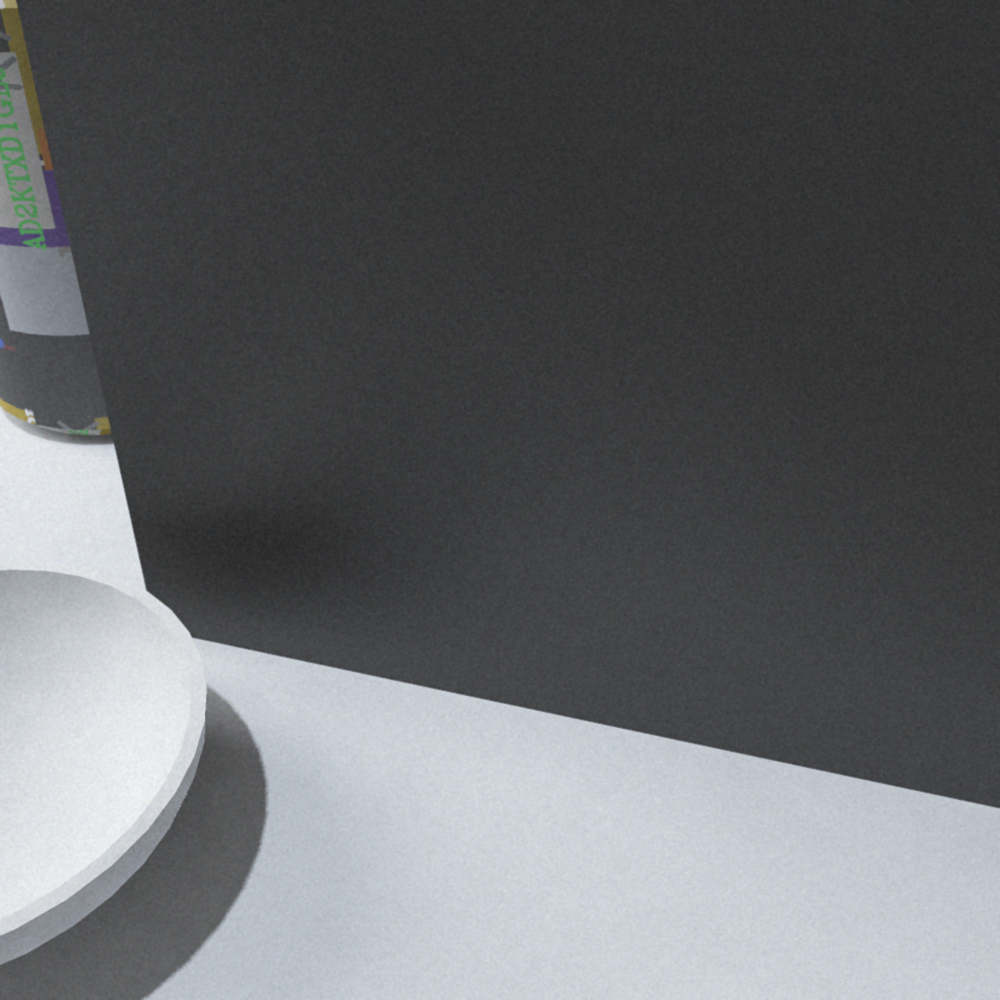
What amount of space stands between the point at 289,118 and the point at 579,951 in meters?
0.163

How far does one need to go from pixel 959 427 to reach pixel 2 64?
0.236 m

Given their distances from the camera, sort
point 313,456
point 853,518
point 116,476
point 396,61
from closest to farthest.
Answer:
point 396,61, point 853,518, point 313,456, point 116,476

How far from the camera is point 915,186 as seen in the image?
0.161 metres

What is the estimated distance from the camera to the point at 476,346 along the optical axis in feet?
0.645

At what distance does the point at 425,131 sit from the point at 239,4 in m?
0.035

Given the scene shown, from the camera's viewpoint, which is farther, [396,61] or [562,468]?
[562,468]

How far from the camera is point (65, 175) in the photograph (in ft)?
0.640

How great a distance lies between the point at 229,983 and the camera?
198 mm

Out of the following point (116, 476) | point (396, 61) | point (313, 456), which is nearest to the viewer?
point (396, 61)

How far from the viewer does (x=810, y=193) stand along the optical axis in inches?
6.53

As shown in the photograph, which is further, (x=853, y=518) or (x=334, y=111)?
(x=853, y=518)

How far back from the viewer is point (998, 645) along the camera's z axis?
21.0 centimetres

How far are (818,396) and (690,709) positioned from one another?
0.284 feet

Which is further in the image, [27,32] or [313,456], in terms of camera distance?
[313,456]

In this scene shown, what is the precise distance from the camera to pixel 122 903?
0.209m

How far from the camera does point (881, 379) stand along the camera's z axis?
182 millimetres

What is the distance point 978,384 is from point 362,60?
11.5 centimetres

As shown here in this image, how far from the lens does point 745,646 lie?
8.87 inches

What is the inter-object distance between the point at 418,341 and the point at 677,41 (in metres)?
0.070

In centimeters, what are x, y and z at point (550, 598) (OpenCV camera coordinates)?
(1.1, 2.2, 23.0)

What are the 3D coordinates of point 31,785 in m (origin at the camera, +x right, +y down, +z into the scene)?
(-0.100, 0.061, 0.225)

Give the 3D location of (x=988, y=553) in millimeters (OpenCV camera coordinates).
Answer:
(91, 10, 198)
